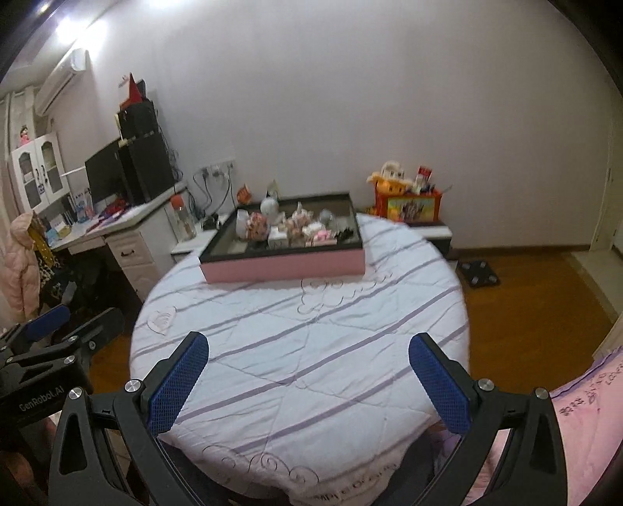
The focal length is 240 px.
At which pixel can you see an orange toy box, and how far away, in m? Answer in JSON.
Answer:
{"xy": [406, 204], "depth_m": 1.076}

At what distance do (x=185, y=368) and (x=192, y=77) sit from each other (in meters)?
1.529

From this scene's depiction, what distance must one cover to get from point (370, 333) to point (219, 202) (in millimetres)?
1373

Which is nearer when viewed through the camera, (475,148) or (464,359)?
(464,359)

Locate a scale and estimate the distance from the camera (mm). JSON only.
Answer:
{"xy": [477, 273], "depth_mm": 1304}

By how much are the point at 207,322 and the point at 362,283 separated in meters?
0.245

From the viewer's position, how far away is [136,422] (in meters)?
0.046

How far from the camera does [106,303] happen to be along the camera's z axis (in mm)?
1425

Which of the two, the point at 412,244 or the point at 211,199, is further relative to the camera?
the point at 211,199

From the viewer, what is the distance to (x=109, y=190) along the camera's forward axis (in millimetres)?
1199

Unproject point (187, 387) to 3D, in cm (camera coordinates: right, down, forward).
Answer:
(-5.1, 5.1, 8.3)

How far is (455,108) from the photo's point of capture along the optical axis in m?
0.926

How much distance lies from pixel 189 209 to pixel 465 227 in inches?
71.80

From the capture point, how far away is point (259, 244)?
47.8cm

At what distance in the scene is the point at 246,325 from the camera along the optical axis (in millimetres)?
326

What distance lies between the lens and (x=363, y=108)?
102.5 centimetres

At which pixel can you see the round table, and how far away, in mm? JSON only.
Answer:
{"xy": [312, 343], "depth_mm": 286}

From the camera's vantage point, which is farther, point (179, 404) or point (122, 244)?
point (122, 244)

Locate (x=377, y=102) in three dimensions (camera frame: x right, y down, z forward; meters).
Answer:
(0.362, -0.853, 0.995)

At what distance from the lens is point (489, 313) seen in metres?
1.055
